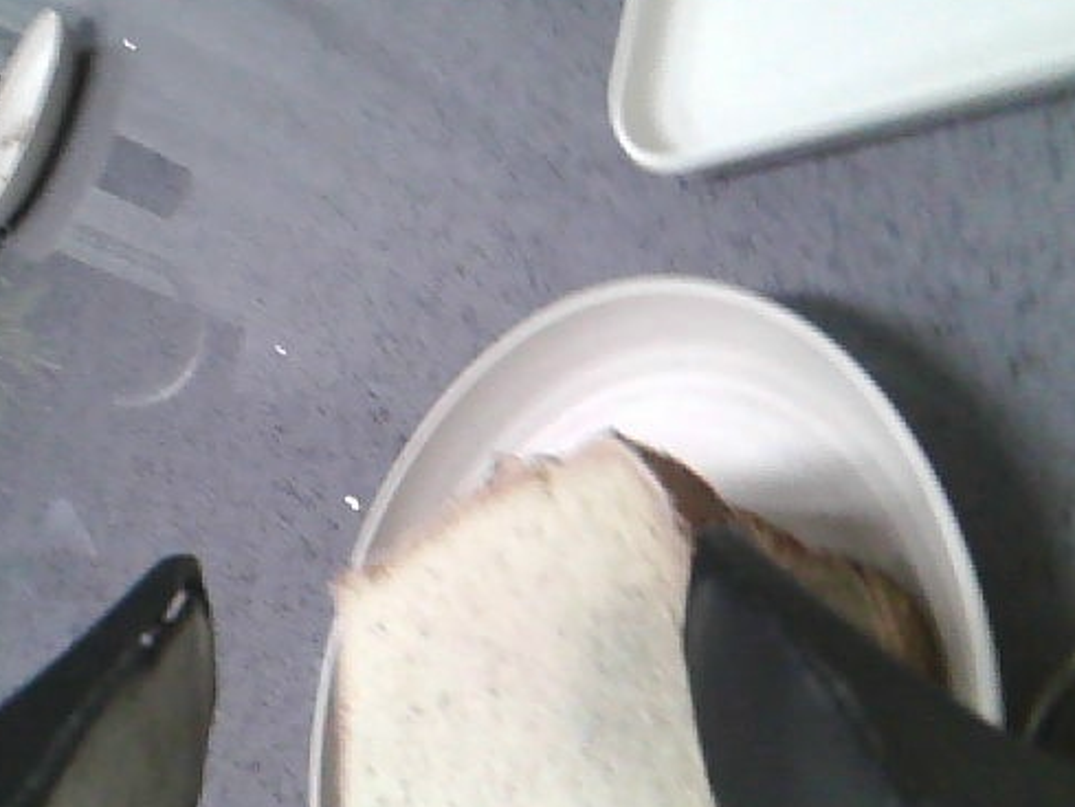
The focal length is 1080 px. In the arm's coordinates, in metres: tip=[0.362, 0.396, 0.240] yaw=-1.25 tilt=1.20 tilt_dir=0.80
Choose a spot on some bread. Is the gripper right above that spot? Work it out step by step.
Bread: pixel (517, 726)
Spot straight below the gripper: (1059, 795)
Offset right in the picture: about -0.076 m
Offset up in the picture: about 0.020 m
Picture right, in the arm's axes = (cos(yaw), sin(yaw)) = (cos(-1.25), sin(-1.25)) = (0.315, -0.949)
Picture up, in the arm's axes = (-sin(yaw), cos(yaw)) = (0.949, 0.315)
Move = offset right * picture right + offset up * picture up = -0.076 * (0.315, -0.949) + 0.020 * (0.949, 0.315) = (-0.005, 0.078) m
Goal = tip + move = (0.362, 0.396) + (-0.005, 0.078) = (0.357, 0.474) m
Length of the move = sqrt((-0.005)^2 + 0.078^2) = 0.078 m
Lined up (within 0.02 m)? 0.078 >= 0.02, so no
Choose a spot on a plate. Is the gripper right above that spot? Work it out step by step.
Plate: pixel (702, 370)
Spot straight below the gripper: (1059, 795)
Offset right in the picture: about -0.045 m
Offset up in the picture: about 0.105 m
Picture right, in the arm's axes = (cos(yaw), sin(yaw)) = (cos(-1.25), sin(-1.25)) = (0.315, -0.949)
Picture up, in the arm's axes = (-sin(yaw), cos(yaw)) = (0.949, 0.315)
Move = offset right * picture right + offset up * picture up = -0.045 * (0.315, -0.949) + 0.105 * (0.949, 0.315) = (0.085, 0.076) m
Goal = tip + move = (0.362, 0.396) + (0.085, 0.076) = (0.447, 0.472) m
Length of the move = sqrt(0.085^2 + 0.076^2) = 0.114 m
Lined up (within 0.02 m)? 0.114 >= 0.02, so no
